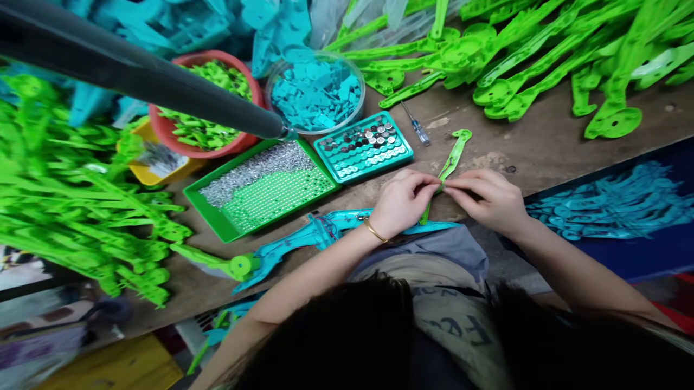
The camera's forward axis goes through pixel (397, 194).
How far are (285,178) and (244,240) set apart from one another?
19.3 centimetres

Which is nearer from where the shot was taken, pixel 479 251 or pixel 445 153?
pixel 445 153

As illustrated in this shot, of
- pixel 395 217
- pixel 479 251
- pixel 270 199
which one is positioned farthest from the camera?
pixel 479 251

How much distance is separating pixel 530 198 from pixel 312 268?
0.710 metres

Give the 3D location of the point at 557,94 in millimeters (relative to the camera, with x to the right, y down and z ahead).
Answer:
(228, -189, 245)

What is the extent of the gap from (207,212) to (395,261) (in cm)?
36.8

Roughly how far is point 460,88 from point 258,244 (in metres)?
0.513

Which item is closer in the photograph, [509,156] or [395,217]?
[395,217]

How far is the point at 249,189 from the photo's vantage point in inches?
12.50

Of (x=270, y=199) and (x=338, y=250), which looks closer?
(x=338, y=250)

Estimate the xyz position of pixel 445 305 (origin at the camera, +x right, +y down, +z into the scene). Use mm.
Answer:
(58, 174, 206)

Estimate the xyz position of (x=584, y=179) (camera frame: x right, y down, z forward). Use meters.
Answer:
(0.605, -0.067, 0.555)

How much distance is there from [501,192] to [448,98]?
21.0cm

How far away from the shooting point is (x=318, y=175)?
0.972 feet

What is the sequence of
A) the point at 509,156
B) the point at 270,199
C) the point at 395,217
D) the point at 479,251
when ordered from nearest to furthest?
the point at 395,217 → the point at 509,156 → the point at 270,199 → the point at 479,251

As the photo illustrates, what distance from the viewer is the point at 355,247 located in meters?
0.205

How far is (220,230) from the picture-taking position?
31.2cm

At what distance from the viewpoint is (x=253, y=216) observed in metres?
0.322

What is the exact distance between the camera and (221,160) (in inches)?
12.41

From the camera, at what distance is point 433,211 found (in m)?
0.283

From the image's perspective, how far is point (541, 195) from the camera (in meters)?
0.586

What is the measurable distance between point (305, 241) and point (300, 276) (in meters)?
0.104

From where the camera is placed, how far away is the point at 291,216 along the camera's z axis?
0.317 m
